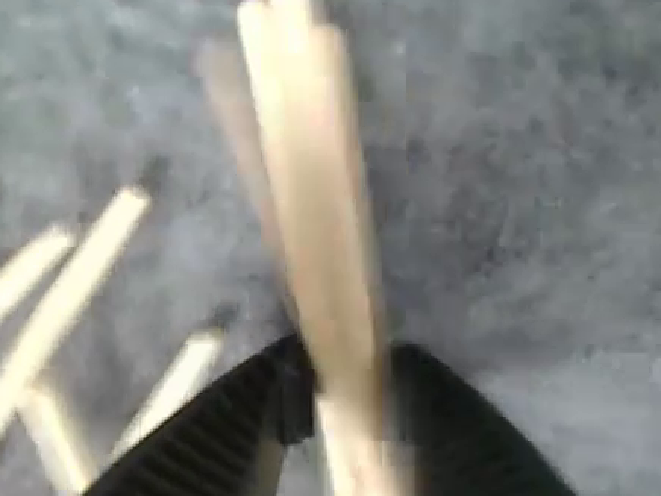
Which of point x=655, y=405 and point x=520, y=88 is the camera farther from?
point x=655, y=405
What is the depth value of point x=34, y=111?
around 0.108 m
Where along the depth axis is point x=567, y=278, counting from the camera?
around 0.115 m
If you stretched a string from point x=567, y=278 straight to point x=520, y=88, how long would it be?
around 0.034 m
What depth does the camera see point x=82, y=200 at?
around 0.113 m
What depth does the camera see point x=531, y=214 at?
around 0.111 m
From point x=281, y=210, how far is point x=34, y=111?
around 0.041 m
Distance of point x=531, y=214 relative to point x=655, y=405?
around 0.046 m
